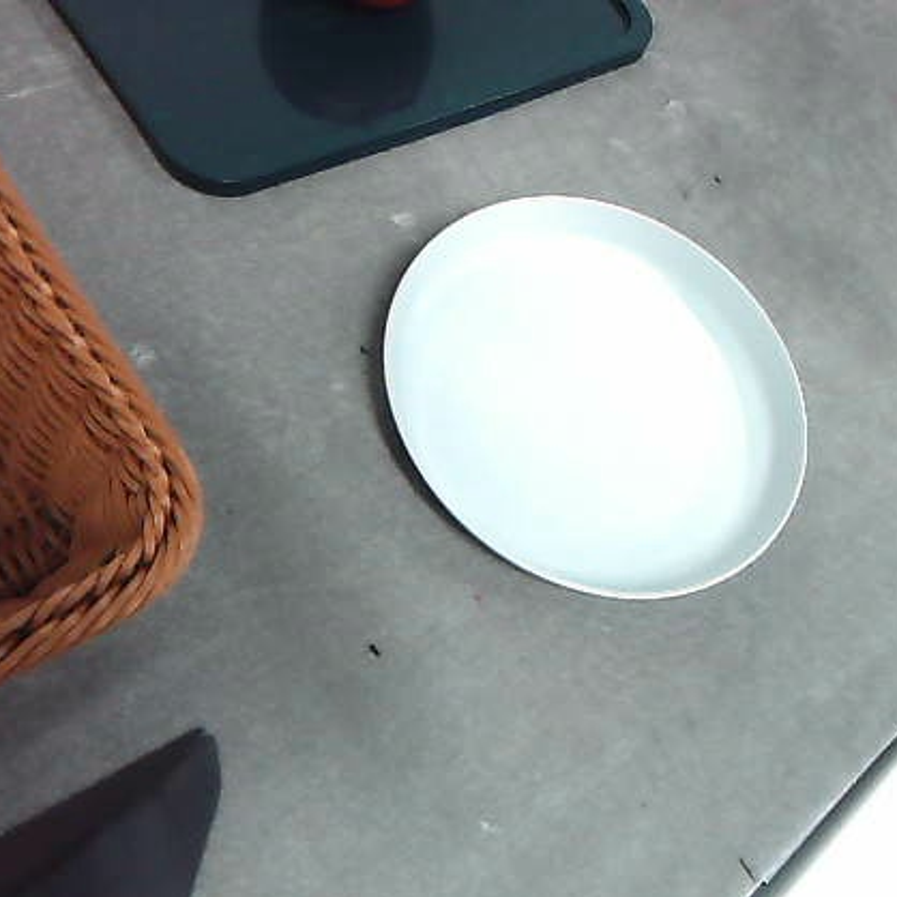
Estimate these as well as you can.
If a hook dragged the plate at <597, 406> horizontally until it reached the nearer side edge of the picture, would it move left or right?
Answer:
Right.
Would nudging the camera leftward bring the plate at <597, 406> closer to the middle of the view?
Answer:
No.
